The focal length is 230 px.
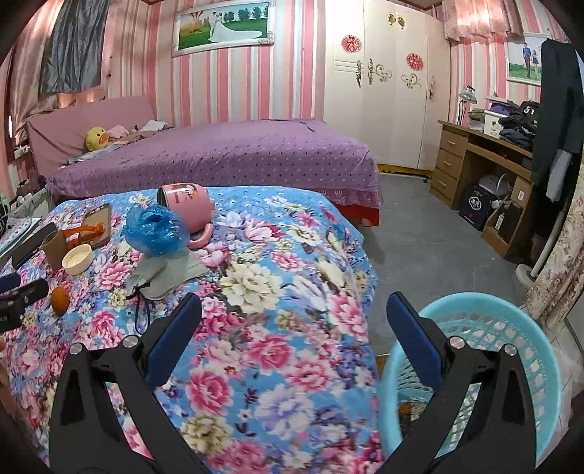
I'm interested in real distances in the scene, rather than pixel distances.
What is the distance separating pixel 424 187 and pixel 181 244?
2.43 metres

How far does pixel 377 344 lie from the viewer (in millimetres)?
663

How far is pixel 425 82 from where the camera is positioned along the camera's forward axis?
1.80 meters

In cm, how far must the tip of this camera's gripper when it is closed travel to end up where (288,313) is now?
7.2

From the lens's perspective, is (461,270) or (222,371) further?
(461,270)

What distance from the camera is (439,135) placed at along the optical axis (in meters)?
2.11

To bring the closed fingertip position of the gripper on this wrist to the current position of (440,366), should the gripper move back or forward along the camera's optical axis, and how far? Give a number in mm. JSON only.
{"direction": "back", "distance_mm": 75}

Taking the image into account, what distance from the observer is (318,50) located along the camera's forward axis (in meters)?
2.12

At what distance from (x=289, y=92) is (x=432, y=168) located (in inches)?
79.12

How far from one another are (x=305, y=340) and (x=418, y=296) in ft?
2.90

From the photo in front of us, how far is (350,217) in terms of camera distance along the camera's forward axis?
3.500 ft

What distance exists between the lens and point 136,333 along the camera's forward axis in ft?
0.53

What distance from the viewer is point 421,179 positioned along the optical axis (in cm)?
229.7

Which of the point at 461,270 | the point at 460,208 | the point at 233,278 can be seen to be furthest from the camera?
the point at 460,208

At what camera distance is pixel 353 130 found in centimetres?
213.8

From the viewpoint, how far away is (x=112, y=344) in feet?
0.47

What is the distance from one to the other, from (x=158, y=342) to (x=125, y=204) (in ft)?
1.42

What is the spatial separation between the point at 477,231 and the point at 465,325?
1.68m

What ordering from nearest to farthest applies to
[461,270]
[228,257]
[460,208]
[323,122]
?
1. [228,257]
2. [461,270]
3. [460,208]
4. [323,122]

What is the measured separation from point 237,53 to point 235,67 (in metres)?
0.20

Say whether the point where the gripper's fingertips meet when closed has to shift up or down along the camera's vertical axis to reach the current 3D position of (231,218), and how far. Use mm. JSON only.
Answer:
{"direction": "up", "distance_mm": 56}

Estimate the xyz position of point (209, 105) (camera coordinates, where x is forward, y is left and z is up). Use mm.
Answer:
(2442, 1059, 1624)

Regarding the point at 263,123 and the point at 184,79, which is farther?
the point at 184,79

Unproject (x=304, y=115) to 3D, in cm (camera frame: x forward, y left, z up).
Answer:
(259.2, -16.5, 147.9)

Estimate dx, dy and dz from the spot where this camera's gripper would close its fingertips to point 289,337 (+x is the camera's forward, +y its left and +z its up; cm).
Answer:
(4.3, 0.2, -5.1)

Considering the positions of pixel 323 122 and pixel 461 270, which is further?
pixel 323 122

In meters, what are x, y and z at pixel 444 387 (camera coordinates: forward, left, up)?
(0.043, -0.045, -0.046)
